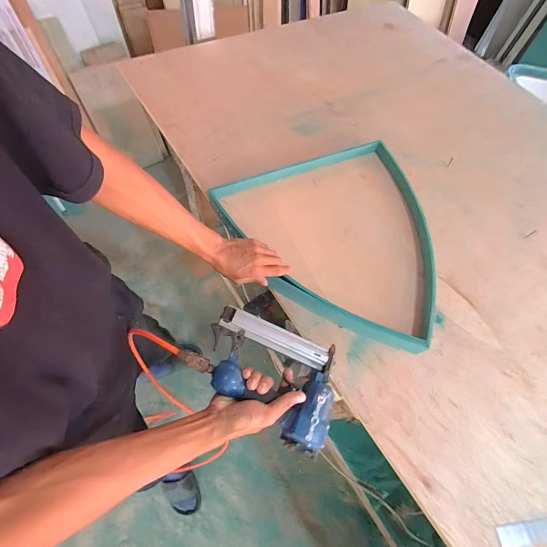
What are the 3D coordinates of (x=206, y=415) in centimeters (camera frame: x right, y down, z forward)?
(-9.6, 20.4, 43.7)

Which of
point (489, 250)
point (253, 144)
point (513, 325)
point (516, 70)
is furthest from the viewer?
point (516, 70)

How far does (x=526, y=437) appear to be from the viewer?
21.27 inches

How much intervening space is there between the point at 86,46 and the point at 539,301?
7.032 ft

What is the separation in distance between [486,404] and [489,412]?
0.53 inches

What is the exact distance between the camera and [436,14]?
206.1cm

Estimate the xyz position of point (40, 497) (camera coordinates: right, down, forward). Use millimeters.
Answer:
(-233, 224, 305)

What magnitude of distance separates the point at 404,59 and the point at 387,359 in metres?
1.027

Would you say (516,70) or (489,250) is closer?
(489,250)

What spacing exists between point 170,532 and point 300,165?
1.266m

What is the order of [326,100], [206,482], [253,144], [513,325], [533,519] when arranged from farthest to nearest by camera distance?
[206,482] > [326,100] > [253,144] > [513,325] > [533,519]

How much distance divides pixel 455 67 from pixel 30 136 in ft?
4.328

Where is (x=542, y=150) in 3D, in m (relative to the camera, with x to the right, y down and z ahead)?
(0.827, -0.380, 0.938)

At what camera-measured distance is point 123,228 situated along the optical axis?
5.315 feet

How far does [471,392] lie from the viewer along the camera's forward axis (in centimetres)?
57.1

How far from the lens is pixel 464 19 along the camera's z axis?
2.062 m

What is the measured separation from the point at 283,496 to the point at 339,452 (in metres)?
0.297

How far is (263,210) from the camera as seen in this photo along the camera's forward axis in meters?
0.716

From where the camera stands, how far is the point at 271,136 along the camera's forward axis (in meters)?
0.863

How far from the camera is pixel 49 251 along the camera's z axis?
0.285 metres

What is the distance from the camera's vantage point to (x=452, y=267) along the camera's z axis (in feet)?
2.292

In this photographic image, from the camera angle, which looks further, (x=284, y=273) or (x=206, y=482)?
(x=206, y=482)

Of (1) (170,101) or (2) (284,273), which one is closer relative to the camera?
(2) (284,273)
